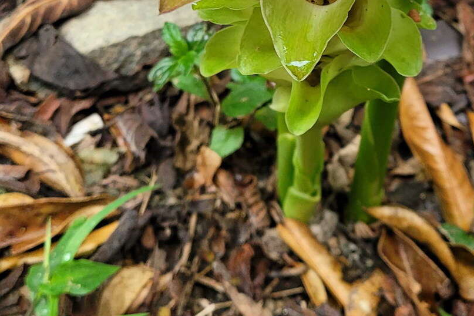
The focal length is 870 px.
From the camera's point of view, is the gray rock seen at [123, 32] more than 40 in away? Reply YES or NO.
NO

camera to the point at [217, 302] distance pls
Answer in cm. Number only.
45.4

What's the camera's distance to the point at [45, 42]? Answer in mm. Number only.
520

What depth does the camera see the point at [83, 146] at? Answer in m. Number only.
0.496

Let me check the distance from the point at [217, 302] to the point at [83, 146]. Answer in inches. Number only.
4.6

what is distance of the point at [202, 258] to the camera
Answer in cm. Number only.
46.7

